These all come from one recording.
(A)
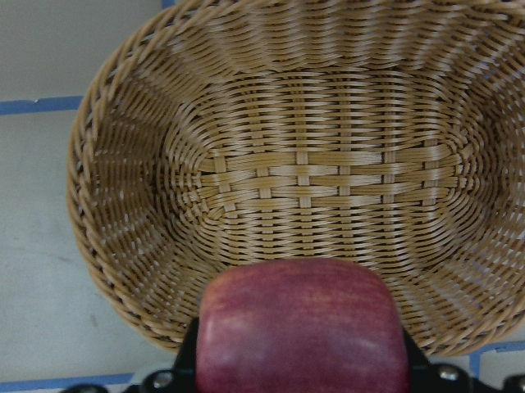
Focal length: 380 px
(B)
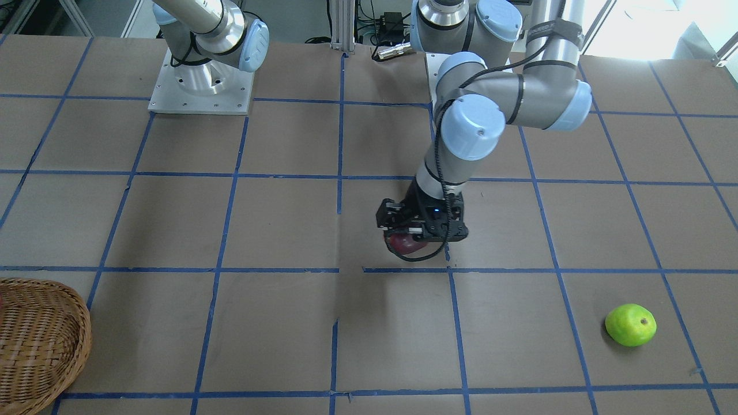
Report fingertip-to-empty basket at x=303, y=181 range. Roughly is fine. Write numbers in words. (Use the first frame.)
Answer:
fifteen centimetres
